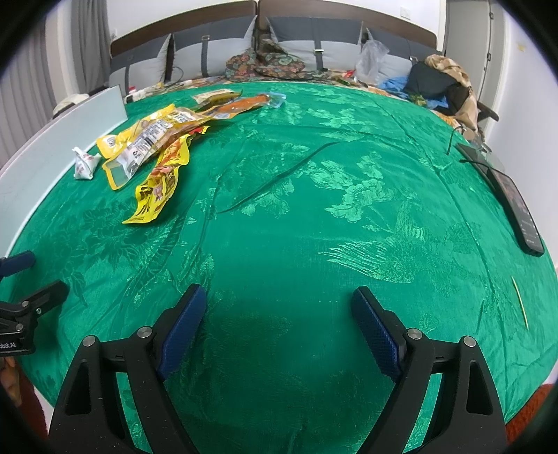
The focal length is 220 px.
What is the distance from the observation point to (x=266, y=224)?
0.155m

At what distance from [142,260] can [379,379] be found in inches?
6.69

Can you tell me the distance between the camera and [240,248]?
0.464ft

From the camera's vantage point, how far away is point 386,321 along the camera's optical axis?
0.078 metres

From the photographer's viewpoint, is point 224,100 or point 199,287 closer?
point 199,287

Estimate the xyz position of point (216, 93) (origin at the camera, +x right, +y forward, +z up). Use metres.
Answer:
(-0.122, 0.364, 0.282)

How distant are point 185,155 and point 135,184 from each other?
0.065 meters

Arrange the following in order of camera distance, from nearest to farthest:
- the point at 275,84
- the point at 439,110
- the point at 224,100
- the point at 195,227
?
the point at 195,227 → the point at 224,100 → the point at 275,84 → the point at 439,110

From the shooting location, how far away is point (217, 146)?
235 mm

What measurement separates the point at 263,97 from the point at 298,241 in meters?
0.311

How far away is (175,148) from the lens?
20.5 centimetres

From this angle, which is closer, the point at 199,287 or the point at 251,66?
the point at 199,287

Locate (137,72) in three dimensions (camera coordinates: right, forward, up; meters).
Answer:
(-0.970, 0.949, 1.107)

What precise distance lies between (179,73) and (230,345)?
1.521 metres

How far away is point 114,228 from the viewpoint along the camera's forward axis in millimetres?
153

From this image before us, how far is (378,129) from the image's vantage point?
280 mm

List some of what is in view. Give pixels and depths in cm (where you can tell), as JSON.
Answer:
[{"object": "dark phone", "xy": [516, 206]}, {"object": "orange packet", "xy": [243, 104], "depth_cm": 30.7}]

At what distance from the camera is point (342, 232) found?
0.149 m
